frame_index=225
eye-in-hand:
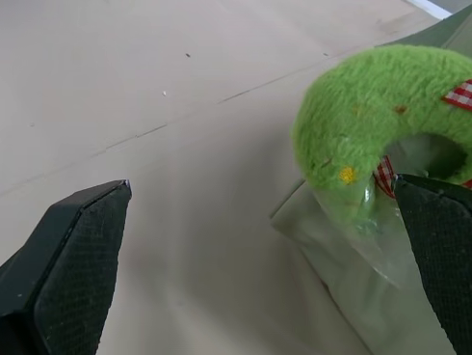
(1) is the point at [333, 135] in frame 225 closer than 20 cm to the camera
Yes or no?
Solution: Yes
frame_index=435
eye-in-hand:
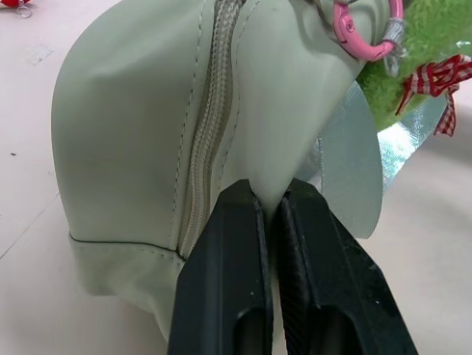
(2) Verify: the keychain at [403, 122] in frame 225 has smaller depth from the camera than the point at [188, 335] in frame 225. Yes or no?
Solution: Yes
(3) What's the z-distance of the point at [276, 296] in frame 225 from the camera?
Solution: Close to 18.2 cm.
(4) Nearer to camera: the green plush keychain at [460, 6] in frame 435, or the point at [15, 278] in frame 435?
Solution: The green plush keychain at [460, 6] in frame 435 is in front.
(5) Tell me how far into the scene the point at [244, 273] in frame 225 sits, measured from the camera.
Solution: It's about 18.6 cm away.
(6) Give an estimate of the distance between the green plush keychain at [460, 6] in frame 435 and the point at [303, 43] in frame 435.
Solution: About 4.2 cm apart.
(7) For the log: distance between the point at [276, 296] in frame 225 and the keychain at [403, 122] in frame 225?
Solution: Straight line: 10.7 cm.
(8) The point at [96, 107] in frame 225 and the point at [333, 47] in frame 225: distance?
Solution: Roughly 27.8 cm.
